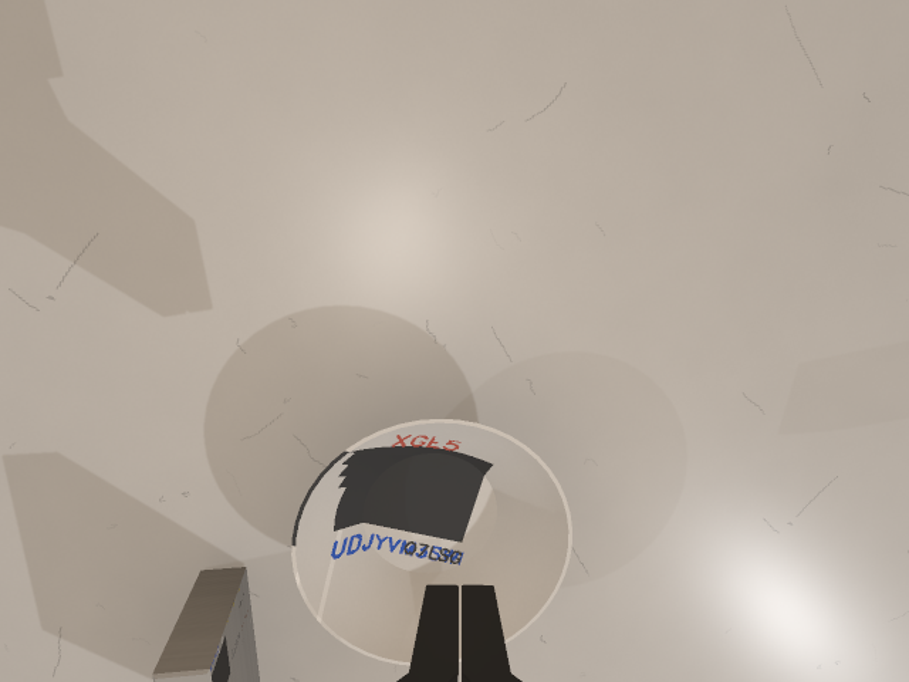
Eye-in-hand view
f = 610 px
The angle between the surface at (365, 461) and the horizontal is 46°.
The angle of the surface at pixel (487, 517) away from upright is 89°.
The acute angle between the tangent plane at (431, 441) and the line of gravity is 45°.
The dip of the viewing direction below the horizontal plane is 74°.
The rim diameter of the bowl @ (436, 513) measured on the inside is 3.1 inches.
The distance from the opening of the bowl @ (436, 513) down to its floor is 0.7 inches.
